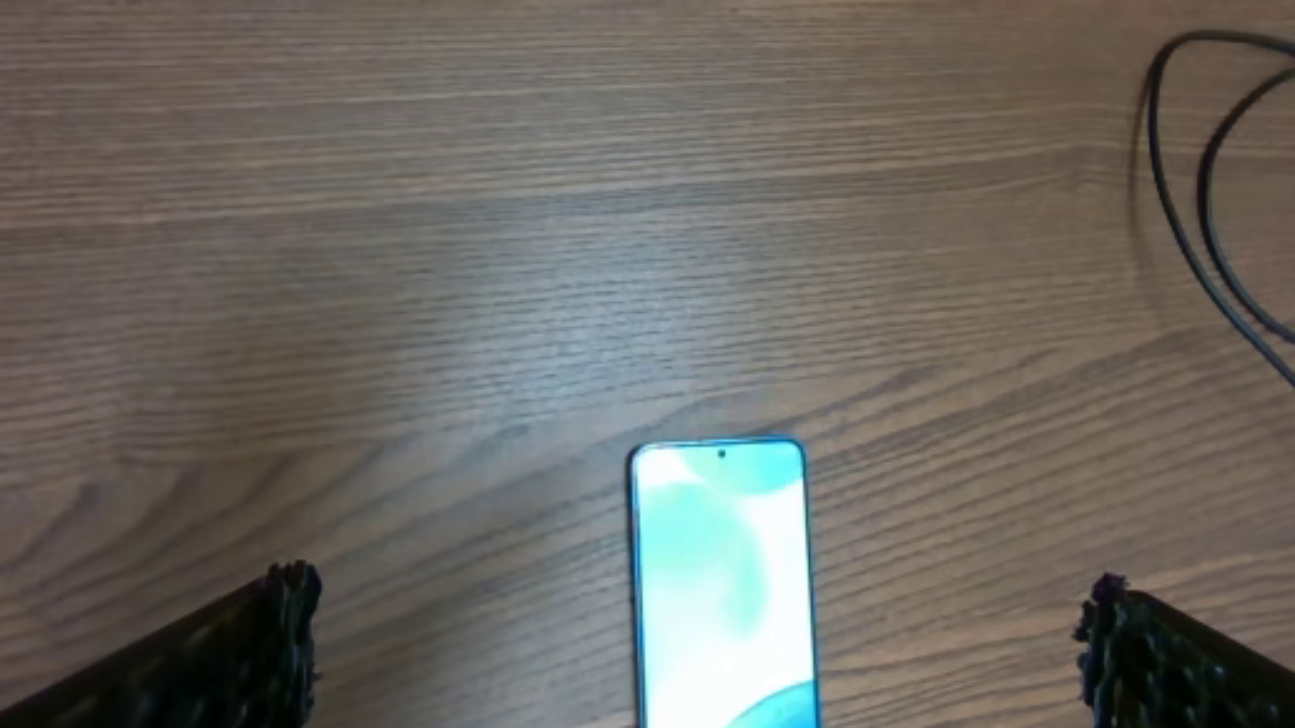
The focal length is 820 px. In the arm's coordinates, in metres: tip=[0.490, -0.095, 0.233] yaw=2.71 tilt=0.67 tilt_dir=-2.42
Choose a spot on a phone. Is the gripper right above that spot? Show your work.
Phone: pixel (731, 709)
Where the gripper would land: (517, 503)
Offset right in the picture: about 0.087 m
Offset up in the picture: about -0.082 m
Picture right, in the arm's axes = (cos(yaw), sin(yaw)) = (cos(2.71), sin(2.71)) = (-0.908, 0.418)
Picture up, in the arm's axes = (-sin(yaw), cos(yaw)) = (-0.418, -0.908)
Move = offset right * picture right + offset up * picture up = 0.087 * (-0.908, 0.418) + (-0.082) * (-0.418, -0.908) = (-0.045, 0.111) m
Goal = tip + move = (0.490, -0.095) + (-0.045, 0.111) = (0.445, 0.016) m
Length of the move = sqrt((-0.045)^2 + 0.111^2) = 0.120 m
Lined up (within 0.02 m)? 0.120 >= 0.02, so no
